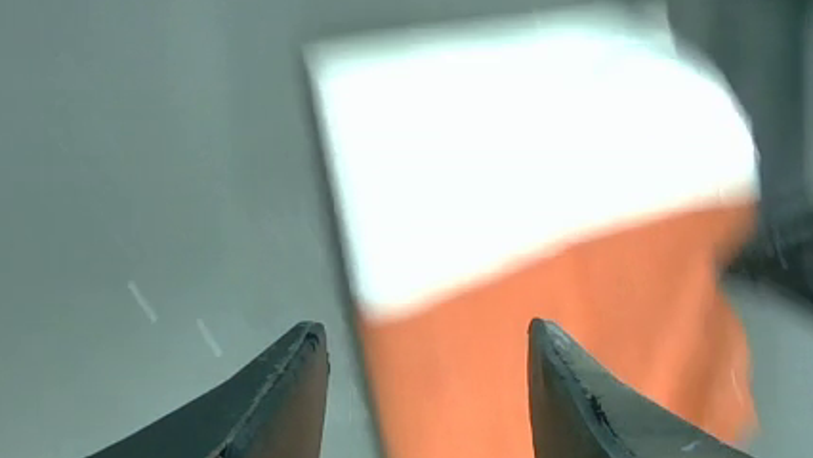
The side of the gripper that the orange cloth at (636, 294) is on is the right.
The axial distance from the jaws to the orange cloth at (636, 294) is 8 cm.
